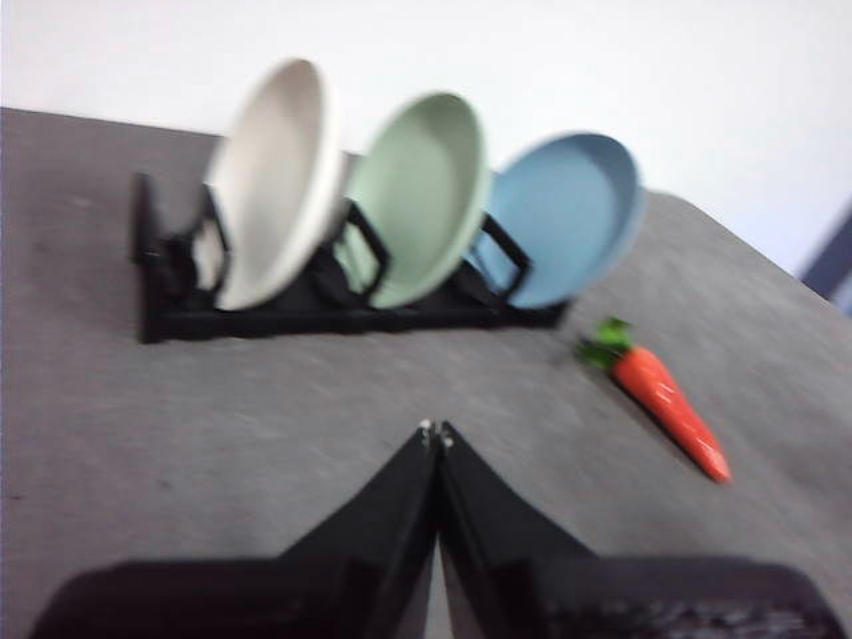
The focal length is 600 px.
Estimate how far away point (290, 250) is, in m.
0.411
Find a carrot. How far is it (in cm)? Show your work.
Pixel: (634, 366)
Opposite edges: (596, 334), (721, 448)
Size in pixels = √((721 - 596)² + (448 - 334)²) = 169 px
True size ≈ 15.3 cm
Distance from the camera = focal length · true size / size in pixels = 600 · 15.3 / 169 = 54.3 cm
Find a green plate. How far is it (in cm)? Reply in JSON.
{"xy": [418, 185], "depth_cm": 58.0}
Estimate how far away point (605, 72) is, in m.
0.943
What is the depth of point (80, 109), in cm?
68.9
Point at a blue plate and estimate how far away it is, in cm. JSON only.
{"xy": [569, 200], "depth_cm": 63.1}
